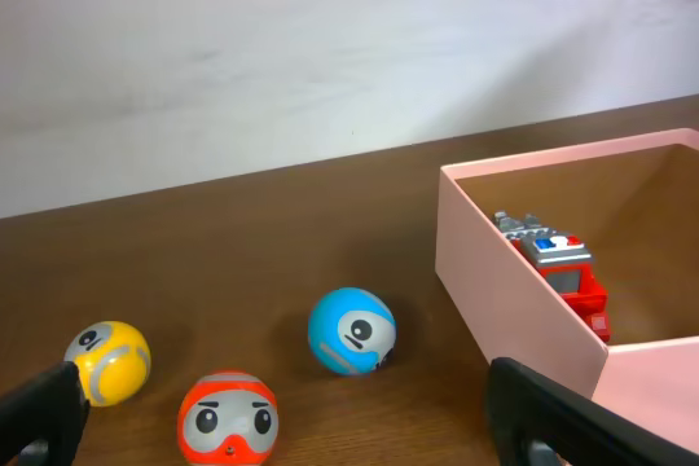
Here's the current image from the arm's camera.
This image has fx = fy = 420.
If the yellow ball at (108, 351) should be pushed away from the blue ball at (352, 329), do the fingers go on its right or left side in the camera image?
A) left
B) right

B)

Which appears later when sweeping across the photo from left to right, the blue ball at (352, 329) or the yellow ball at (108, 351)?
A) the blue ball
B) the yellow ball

A)

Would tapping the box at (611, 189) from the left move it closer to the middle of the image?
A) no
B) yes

A)

